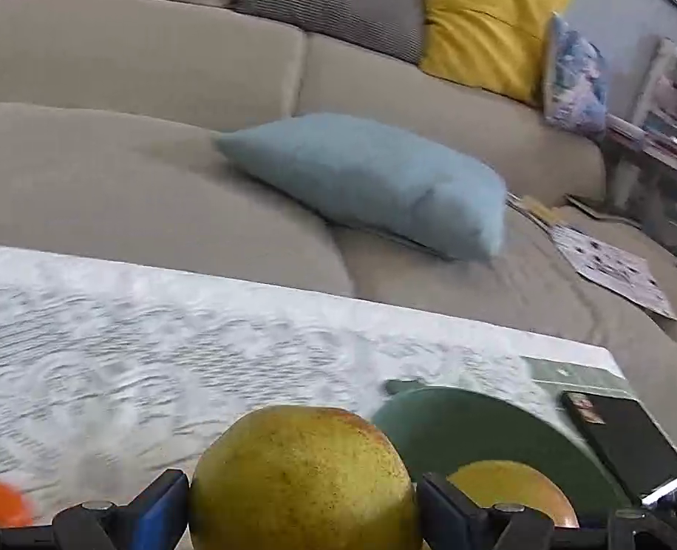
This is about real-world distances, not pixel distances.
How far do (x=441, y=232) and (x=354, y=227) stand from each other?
0.454ft

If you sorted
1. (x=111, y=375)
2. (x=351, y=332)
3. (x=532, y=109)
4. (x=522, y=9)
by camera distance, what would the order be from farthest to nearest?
(x=532, y=109) → (x=522, y=9) → (x=351, y=332) → (x=111, y=375)

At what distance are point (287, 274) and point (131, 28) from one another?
82.2cm

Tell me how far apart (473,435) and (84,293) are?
361 mm

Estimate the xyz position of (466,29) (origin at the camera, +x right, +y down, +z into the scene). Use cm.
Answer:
(34.1, -65.7, 133.5)

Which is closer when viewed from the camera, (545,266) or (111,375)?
(111,375)

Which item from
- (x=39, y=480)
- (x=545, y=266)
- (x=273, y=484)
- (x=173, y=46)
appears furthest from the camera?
(x=173, y=46)

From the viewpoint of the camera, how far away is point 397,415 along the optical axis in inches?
13.35

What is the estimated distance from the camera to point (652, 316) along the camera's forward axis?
104.2 cm

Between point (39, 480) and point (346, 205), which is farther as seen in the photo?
point (346, 205)

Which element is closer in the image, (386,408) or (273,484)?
(273,484)

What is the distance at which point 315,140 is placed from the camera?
0.834 meters

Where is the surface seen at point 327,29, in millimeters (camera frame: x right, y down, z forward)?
(-20, -609, 1272)

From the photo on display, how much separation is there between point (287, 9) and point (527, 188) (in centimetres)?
80.3

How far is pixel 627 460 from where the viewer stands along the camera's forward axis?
494 mm

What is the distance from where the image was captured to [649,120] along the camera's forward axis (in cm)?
168.7

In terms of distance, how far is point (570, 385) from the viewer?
0.624 metres

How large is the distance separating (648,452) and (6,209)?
31.09 inches

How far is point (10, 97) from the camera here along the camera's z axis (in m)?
1.038

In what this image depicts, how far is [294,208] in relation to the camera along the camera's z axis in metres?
0.827

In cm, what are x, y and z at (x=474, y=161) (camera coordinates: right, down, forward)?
(25.3, -21.6, 100.1)

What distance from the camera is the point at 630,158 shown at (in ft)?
5.248

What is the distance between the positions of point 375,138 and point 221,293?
1.443ft
